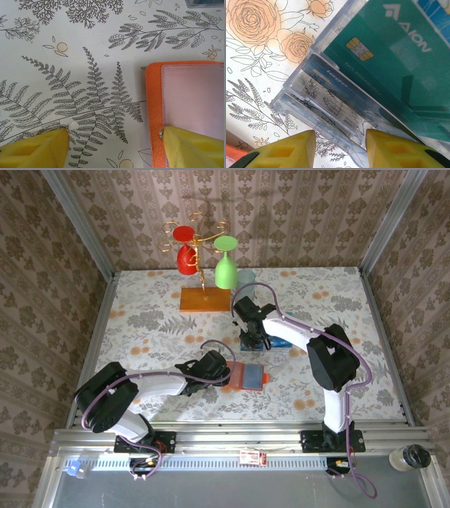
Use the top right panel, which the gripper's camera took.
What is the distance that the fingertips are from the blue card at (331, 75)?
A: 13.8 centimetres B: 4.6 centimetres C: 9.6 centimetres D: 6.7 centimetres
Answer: B: 4.6 centimetres
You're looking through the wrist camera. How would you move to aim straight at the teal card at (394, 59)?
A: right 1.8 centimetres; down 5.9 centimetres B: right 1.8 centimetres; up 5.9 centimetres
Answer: B: right 1.8 centimetres; up 5.9 centimetres
